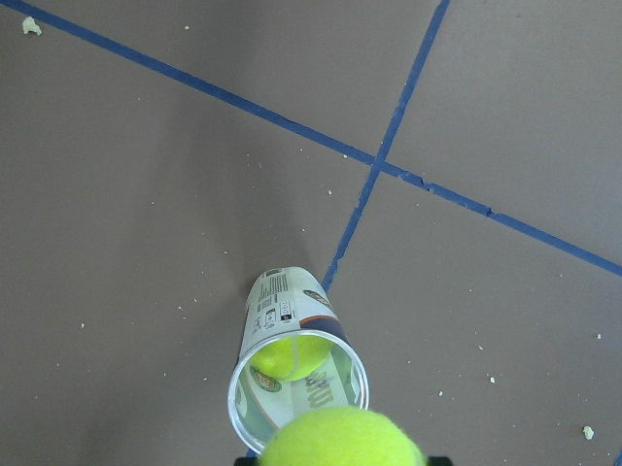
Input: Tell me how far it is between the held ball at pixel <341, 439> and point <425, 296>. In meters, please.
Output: 0.336 meters.
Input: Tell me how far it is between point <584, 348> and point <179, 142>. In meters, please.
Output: 0.468 meters.
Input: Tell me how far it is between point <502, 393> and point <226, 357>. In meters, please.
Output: 0.294 meters.
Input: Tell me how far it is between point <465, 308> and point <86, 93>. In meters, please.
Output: 0.417 meters.
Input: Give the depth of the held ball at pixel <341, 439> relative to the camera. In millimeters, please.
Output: 139 millimeters.
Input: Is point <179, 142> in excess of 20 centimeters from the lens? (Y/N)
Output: Y.
